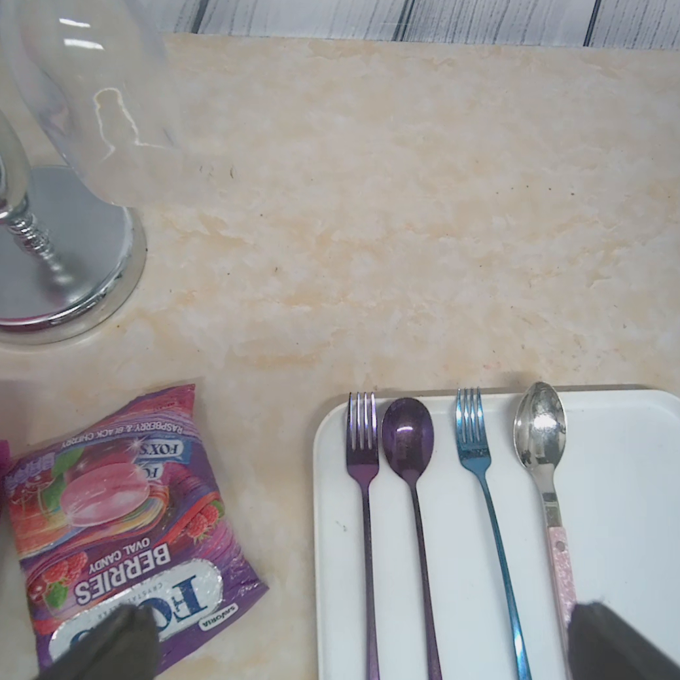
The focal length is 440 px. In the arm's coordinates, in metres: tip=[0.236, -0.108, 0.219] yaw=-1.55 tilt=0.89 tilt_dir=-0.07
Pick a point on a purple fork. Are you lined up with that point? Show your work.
Purple fork: pixel (360, 407)
Going straight down, the gripper lands at: (309, 585)
Offset right in the picture: about 0.033 m
Offset up in the picture: about 0.109 m
Picture right, in the arm's axes = (cos(yaw), sin(yaw)) = (cos(-1.55), sin(-1.55)) = (0.021, -1.000)
Picture up, in the arm's axes = (-sin(yaw), cos(yaw)) = (1.000, 0.021)
Move = offset right * picture right + offset up * picture up = 0.033 * (0.021, -1.000) + 0.109 * (1.000, 0.021) = (0.110, -0.031) m
New position = tip + move = (0.236, -0.108) + (0.110, -0.031) = (0.346, -0.139) m
Distance to move = sqrt(0.110^2 + (-0.031)^2) = 0.114 m
Lined up (within 0.02 m)? 0.114 >= 0.02, so no
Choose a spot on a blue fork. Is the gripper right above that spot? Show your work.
Blue fork: pixel (470, 415)
Going straight down, the gripper lands at: (309, 585)
Offset right in the picture: about 0.114 m
Offset up in the picture: about 0.107 m
Picture right, in the arm's axes = (cos(yaw), sin(yaw)) = (cos(-1.55), sin(-1.55)) = (0.021, -1.000)
Picture up, in the arm's axes = (-sin(yaw), cos(yaw)) = (1.000, 0.021)
Move = offset right * picture right + offset up * picture up = 0.114 * (0.021, -1.000) + 0.107 * (1.000, 0.021) = (0.109, -0.112) m
New position = tip + move = (0.236, -0.108) + (0.109, -0.112) = (0.345, -0.220) m
Distance to move = sqrt(0.109^2 + (-0.112)^2) = 0.156 m
Lined up (within 0.02 m)? 0.156 >= 0.02, so no
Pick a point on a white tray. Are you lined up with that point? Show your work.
White tray: pixel (662, 560)
Going straight down, the gripper lands at: (309, 585)
Offset right in the picture: about 0.246 m
Offset up in the picture: about 0.015 m
Picture right, in the arm's axes = (cos(yaw), sin(yaw)) = (cos(-1.55), sin(-1.55)) = (0.021, -1.000)
Picture up, in the arm's axes = (-sin(yaw), cos(yaw)) = (1.000, 0.021)
Move = offset right * picture right + offset up * picture up = 0.246 * (0.021, -1.000) + 0.015 * (1.000, 0.021) = (0.020, -0.246) m
New position = tip + move = (0.236, -0.108) + (0.020, -0.246) = (0.256, -0.354) m
Distance to move = sqrt(0.020^2 + (-0.246)^2) = 0.247 m
Lined up (within 0.02 m)? 0.247 >= 0.02, so no
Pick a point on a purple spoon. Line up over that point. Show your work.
Purple spoon: pixel (408, 423)
Going straight down, the gripper lands at: (309, 585)
Offset right in the picture: about 0.066 m
Offset up in the picture: about 0.097 m
Picture right, in the arm's axes = (cos(yaw), sin(yaw)) = (cos(-1.55), sin(-1.55)) = (0.021, -1.000)
Picture up, in the arm's axes = (-sin(yaw), cos(yaw)) = (1.000, 0.021)
Move = offset right * picture right + offset up * picture up = 0.066 * (0.021, -1.000) + 0.097 * (1.000, 0.021) = (0.098, -0.064) m
New position = tip + move = (0.236, -0.108) + (0.098, -0.064) = (0.334, -0.172) m
Distance to move = sqrt(0.098^2 + (-0.064)^2) = 0.117 m
Lined up before the move (within 0.02 m)? 0.117 >= 0.02, so no
